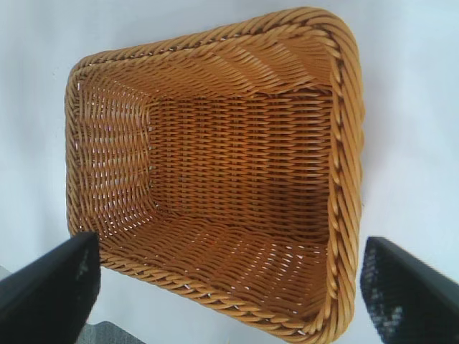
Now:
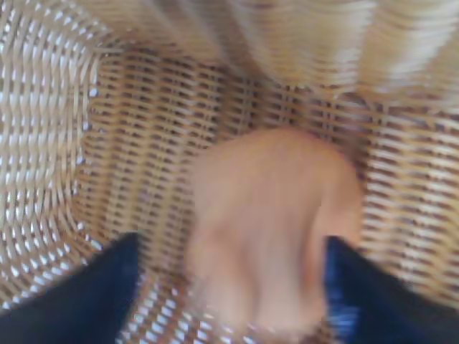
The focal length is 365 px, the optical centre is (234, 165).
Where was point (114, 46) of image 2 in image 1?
[154, 101]
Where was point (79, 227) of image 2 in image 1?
[156, 205]
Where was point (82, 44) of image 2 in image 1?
[138, 104]
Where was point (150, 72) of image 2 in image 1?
[173, 110]
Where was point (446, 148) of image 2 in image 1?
[311, 108]
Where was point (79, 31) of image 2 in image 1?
[135, 99]
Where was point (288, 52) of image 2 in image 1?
[216, 81]
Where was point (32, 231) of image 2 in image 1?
[129, 206]
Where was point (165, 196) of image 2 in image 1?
[191, 175]
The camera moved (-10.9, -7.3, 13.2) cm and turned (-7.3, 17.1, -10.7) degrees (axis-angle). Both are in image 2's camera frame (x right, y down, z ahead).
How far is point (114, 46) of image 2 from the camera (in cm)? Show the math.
Match in image 1: (154, 101)
Lens distortion: small
With the camera's turn undone = (154, 101) rotated by (7.3, -17.1, 10.7) degrees = (44, 14)
Disparity in x = 44 − 114 = -70 px
Pixels from centre = 44 − 234 = -190 px
Depth = (focal length × move right − pixels from centre × move ahead) / disparity = (365 × (-10.9) − (-190) × 13.2) / (-70) = (-3978.5 − (-2508)) / (-70) = -1470.5 / (-70) = 21.0 cm
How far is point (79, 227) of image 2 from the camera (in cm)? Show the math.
Match in image 1: (156, 205)
Lens distortion: small
With the camera's turn undone = (156, 205) rotated by (7.3, -17.1, 10.7) degrees = (29, 132)
Disparity in y = 132 − 227 = -95 px
Pixels from centre = 132 − 165 = -33 px
Depth = (focal length × move down − pixels from centre × move ahead) / disparity = (365 × (-7.3) − (-33) × 13.2) / (-95) = (-2664.5 − (-435.6)) / (-95) = -2228.9 / (-95) = 23.5 cm
